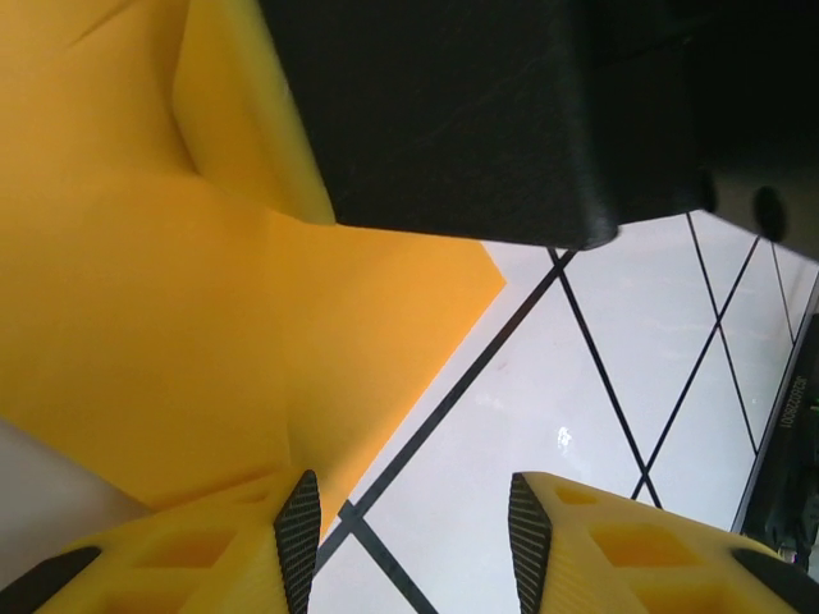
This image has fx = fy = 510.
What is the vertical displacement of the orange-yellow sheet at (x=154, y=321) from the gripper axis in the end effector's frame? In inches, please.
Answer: up 1.3 inches
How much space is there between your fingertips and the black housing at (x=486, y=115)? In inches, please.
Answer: 2.7 inches
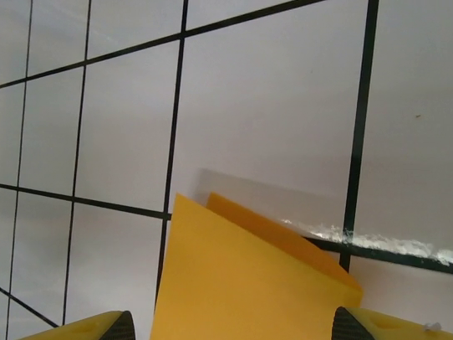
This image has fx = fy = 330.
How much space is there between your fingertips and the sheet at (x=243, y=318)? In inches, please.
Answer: 2.1 inches
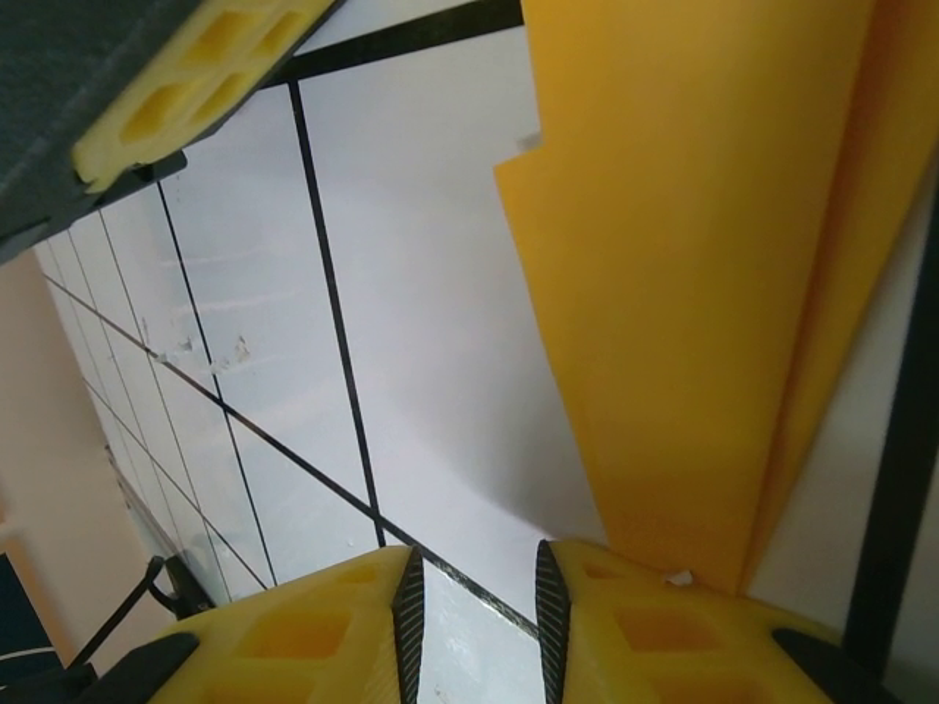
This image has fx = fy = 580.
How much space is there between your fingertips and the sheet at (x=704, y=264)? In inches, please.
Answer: 2.4 inches
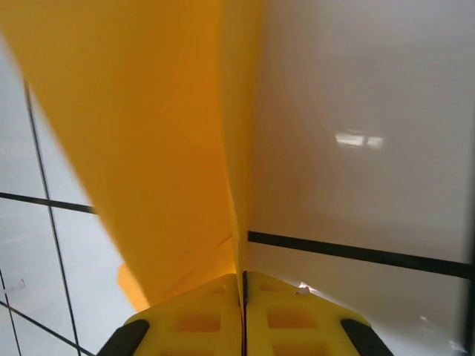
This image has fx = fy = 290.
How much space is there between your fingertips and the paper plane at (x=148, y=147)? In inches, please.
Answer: 2.5 inches
